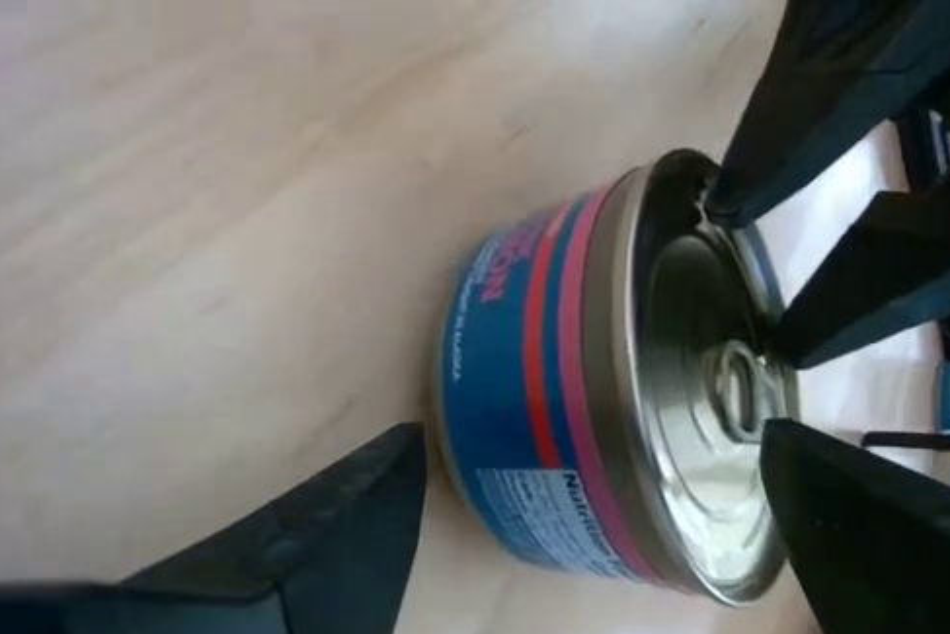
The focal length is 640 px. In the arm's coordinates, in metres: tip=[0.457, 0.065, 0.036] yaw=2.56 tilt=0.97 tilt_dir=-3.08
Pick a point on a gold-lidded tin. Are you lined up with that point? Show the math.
Gold-lidded tin: at (611, 387)
Spot straight below the gripper: (587, 457)
Offset right in the picture ~ -0.005 m, ignoring height (the point only appears right of the landing spot because of the viewpoint)
Offset up in the picture ~ 0.011 m
Picture right, in the arm's axes = (cos(yaw), sin(yaw)) = (cos(2.56), sin(2.56)) = (-0.836, 0.549)
Picture up, in the arm's axes = (-sin(yaw), cos(yaw)) = (-0.549, -0.836)
Move = offset right * picture right + offset up * picture up = -0.005 * (-0.836, 0.549) + 0.011 * (-0.549, -0.836) = (-0.002, -0.012) m
Goal = tip + move = (0.457, 0.065) + (-0.002, -0.012) = (0.455, 0.053) m
Distance to move = sqrt((-0.002)**2 + (-0.012)**2) = 0.012 m
Lined up (within 0.02 m)? 0.012 < 0.02, so yes
